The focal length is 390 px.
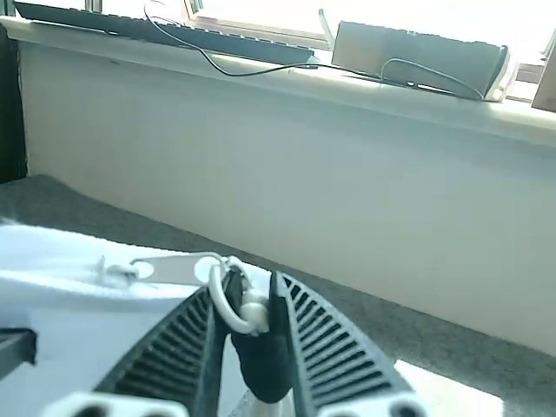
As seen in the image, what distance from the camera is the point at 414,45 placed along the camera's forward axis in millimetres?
439

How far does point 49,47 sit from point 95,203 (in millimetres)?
244

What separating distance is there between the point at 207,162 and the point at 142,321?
17.76 inches

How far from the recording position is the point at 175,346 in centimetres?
9.0

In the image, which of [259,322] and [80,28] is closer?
[259,322]

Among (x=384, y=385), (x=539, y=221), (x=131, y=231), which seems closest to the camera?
(x=384, y=385)

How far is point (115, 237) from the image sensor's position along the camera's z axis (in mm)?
541

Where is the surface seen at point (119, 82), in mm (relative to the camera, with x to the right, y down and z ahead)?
(-241, -182, 563)

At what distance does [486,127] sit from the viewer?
16.43 inches

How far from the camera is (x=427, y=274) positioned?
0.488 metres

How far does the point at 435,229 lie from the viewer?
0.469m

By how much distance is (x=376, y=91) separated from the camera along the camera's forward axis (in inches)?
17.24

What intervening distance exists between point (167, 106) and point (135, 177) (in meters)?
0.130

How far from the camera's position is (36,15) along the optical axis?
541mm

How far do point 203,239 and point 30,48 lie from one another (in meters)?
0.401

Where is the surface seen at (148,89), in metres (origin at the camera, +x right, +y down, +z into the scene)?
(-0.195, -0.167, 0.550)

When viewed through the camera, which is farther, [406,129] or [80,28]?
[80,28]

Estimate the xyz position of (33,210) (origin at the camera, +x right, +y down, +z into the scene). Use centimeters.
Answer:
(-37.3, 0.3, 57.6)

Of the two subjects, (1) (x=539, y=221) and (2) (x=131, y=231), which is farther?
(2) (x=131, y=231)

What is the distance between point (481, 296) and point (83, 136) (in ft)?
2.012

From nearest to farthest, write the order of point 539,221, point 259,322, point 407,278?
1. point 259,322
2. point 539,221
3. point 407,278

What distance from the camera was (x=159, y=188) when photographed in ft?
1.955

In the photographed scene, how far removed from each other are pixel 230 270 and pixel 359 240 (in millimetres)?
401
